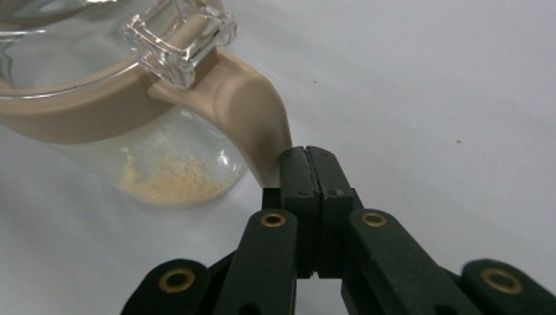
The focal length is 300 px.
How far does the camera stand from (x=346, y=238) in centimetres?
7.2

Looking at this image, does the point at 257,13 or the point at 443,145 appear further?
the point at 257,13

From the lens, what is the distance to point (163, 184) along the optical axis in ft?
0.518

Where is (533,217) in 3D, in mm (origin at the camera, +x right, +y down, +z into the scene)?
(116, 27, 134)

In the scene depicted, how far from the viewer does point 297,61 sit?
0.186 m

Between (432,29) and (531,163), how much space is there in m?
0.096

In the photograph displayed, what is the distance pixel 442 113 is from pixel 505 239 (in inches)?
2.67

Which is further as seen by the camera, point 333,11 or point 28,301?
point 333,11

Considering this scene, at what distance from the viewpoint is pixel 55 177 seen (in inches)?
6.81

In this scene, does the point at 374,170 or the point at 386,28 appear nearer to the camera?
the point at 374,170

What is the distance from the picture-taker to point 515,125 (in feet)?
0.502

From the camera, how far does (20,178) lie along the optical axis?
17.6 centimetres

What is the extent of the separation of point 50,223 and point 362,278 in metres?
0.171

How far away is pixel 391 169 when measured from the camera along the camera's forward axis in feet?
0.497

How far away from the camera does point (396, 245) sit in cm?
6.1

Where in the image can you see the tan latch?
(255,112)

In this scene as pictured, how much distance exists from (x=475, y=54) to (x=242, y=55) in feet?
0.461

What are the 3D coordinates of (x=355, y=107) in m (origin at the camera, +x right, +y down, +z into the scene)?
(0.044, -0.028, 0.168)
